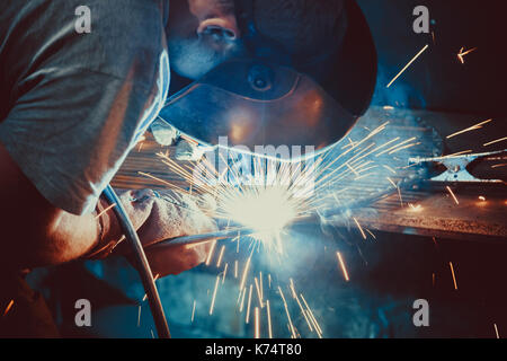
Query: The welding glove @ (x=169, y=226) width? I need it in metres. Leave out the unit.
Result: 0.144
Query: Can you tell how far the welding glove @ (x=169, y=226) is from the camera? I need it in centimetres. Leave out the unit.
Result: 53.3
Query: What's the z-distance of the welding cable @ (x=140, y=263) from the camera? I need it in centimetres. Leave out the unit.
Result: 44.6
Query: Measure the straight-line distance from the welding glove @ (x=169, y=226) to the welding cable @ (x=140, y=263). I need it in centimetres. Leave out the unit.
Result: 9.5
